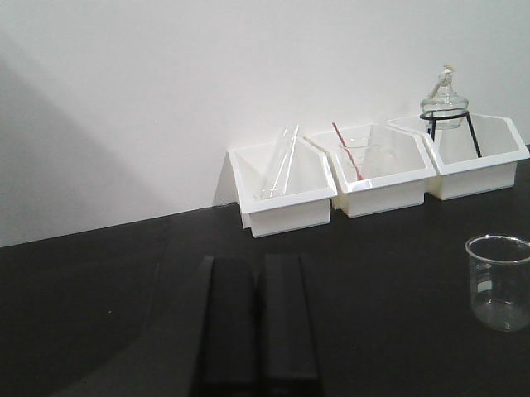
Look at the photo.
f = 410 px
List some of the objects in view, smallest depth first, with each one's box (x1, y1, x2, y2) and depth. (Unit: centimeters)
- clear glass beaker: [465, 234, 530, 331]; 35.5 cm
- white plastic bin: [306, 124, 436, 218]; 65.3 cm
- clear glass bottle: [421, 65, 469, 129]; 71.1 cm
- black metal tripod stand: [420, 111, 482, 158]; 71.7 cm
- white plastic bin: [229, 138, 337, 237]; 72.0 cm
- white plastic bin: [388, 114, 529, 200]; 80.6 cm
- clear glass tube: [258, 126, 299, 199]; 82.5 cm
- clear glass beaker: [339, 137, 396, 180]; 85.4 cm

